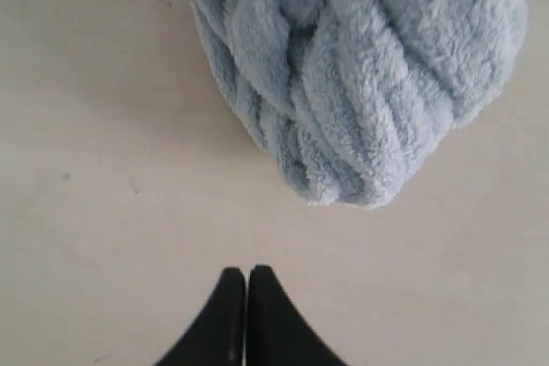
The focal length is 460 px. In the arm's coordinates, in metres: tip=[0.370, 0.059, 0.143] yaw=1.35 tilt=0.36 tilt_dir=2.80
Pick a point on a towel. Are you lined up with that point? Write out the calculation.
Towel: pixel (365, 76)
Where the gripper would land: (234, 232)
Gap right in the picture ≈ 0.037 m
Gap up in the picture ≈ 0.066 m
Picture right, in the arm's axes = (cos(yaw), sin(yaw)) = (cos(1.35), sin(1.35)) = (0.219, 0.976)
Picture up, in the arm's axes = (-sin(yaw), cos(yaw)) = (-0.976, 0.219)
Move = gap right * picture right + gap up * picture up = 0.037 * (0.219, 0.976) + 0.066 * (-0.976, 0.219) = (-0.056, 0.051) m
Goal = tip + move = (0.370, 0.059) + (-0.056, 0.051) = (0.314, 0.110) m
Distance to move = sqrt((-0.056)^2 + 0.051^2) = 0.076 m
Lined up (within 0.02 m)? 0.076 >= 0.02, so no
